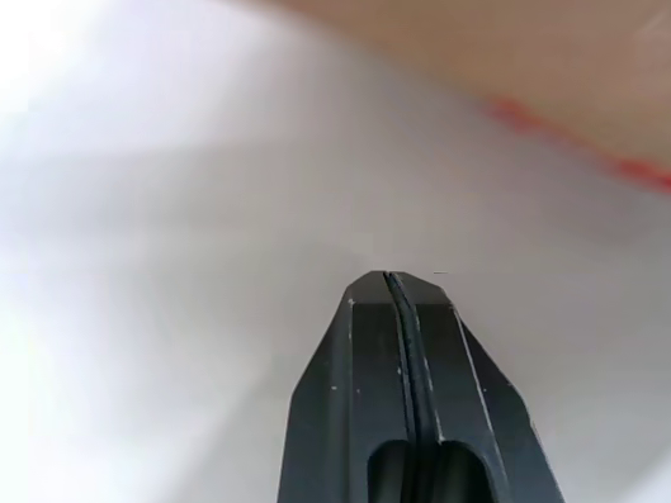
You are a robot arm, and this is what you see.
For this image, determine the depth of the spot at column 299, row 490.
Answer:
5.6 centimeters.
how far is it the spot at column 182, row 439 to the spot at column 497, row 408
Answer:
~5.5 centimeters
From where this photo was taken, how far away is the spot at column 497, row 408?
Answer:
It's about 6.3 centimeters away.
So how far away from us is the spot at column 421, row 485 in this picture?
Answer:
6.2 centimeters, roughly.
